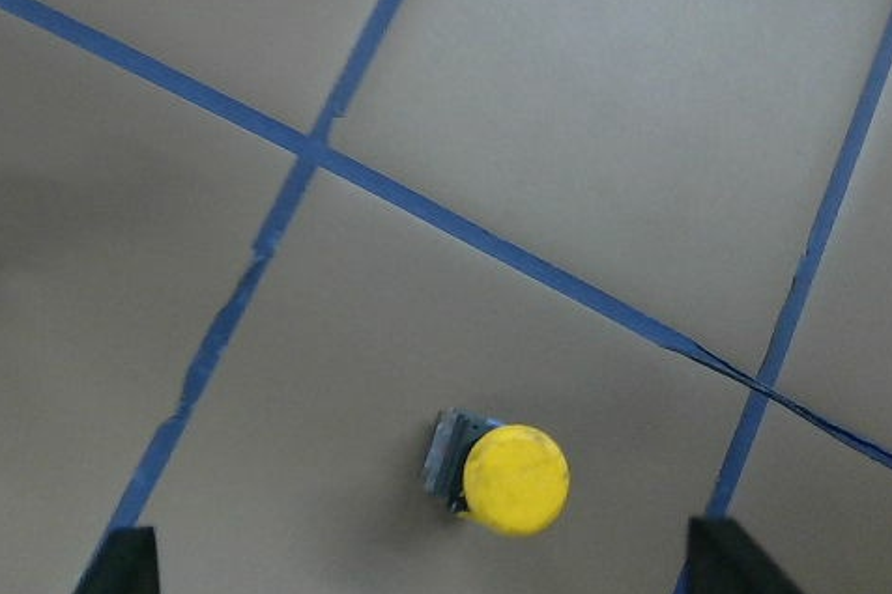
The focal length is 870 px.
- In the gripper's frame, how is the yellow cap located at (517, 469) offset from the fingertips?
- Right: 4.5 centimeters, down: 4.2 centimeters, forward: 13.9 centimeters
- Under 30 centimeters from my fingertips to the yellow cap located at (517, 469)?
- Yep
